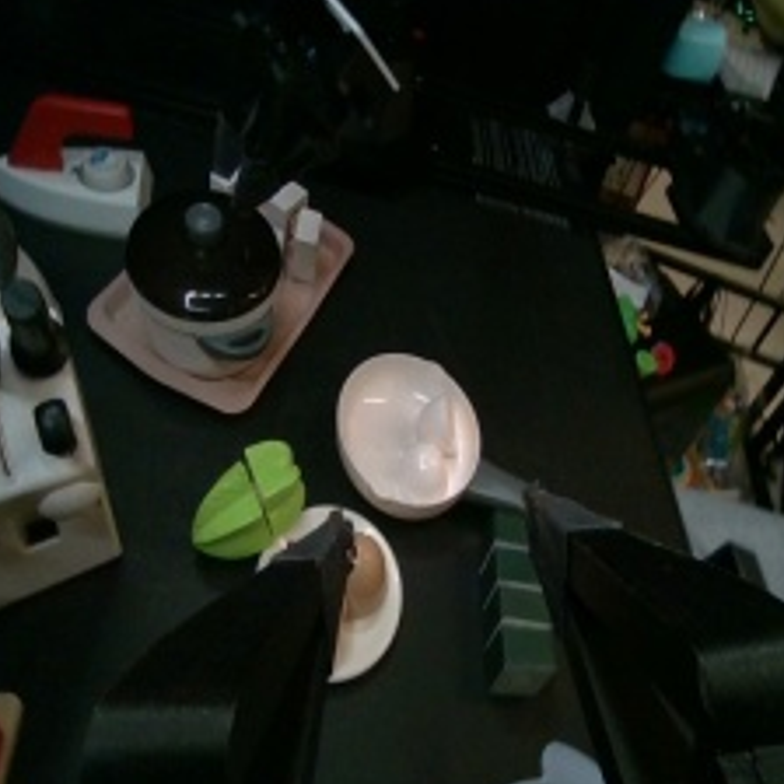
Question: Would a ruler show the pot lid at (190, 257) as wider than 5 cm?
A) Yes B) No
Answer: A

